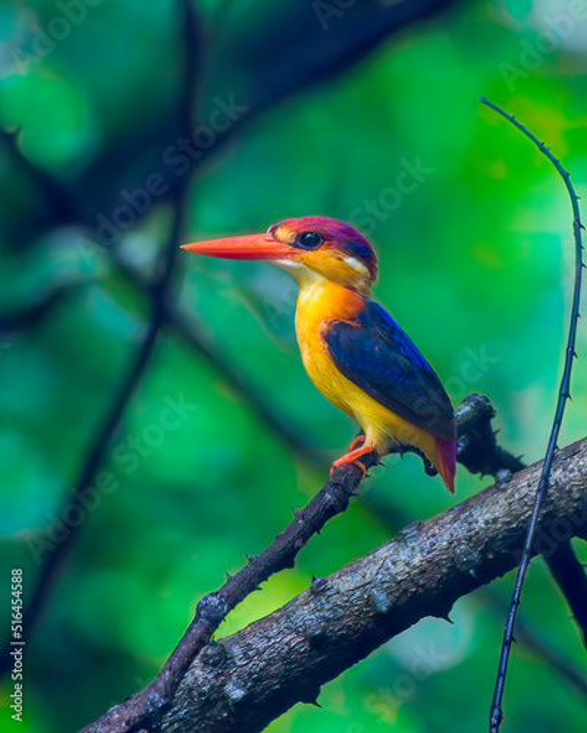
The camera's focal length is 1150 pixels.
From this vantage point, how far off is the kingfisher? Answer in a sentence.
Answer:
It's 34.0 centimeters away.
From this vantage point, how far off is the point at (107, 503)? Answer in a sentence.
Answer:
It's 37.1 centimeters away.
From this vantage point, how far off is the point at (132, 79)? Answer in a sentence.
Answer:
It's 38.5 centimeters away.
